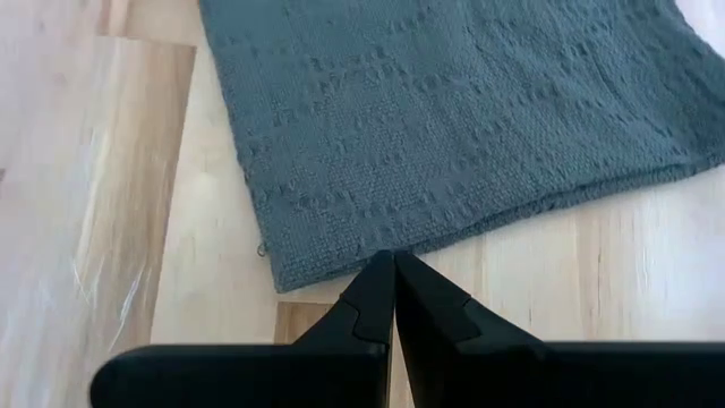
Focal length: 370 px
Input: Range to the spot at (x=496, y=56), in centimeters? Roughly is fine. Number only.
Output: 17
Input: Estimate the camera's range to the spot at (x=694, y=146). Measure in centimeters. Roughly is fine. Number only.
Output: 18
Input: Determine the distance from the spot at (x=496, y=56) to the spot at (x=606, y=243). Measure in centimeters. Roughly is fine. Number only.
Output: 10
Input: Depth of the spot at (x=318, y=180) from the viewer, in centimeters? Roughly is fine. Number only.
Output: 15
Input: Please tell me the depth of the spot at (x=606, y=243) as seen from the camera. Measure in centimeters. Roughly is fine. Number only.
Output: 17
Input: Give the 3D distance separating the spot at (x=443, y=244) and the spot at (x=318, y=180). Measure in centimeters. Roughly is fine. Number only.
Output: 6
